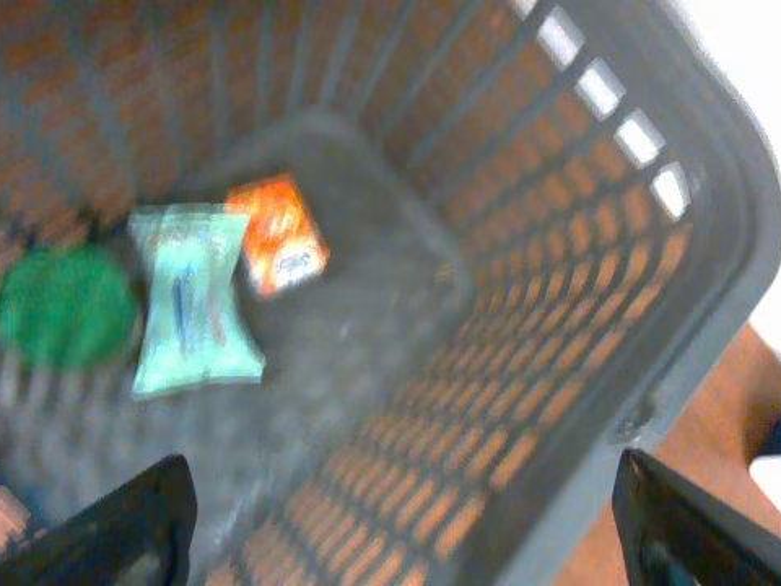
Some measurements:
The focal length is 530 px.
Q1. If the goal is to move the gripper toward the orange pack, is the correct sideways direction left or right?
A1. left

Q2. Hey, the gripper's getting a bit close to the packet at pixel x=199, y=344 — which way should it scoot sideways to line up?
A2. left

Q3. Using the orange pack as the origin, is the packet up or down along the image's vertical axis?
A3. down

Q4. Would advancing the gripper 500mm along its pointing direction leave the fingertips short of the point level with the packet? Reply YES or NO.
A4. NO

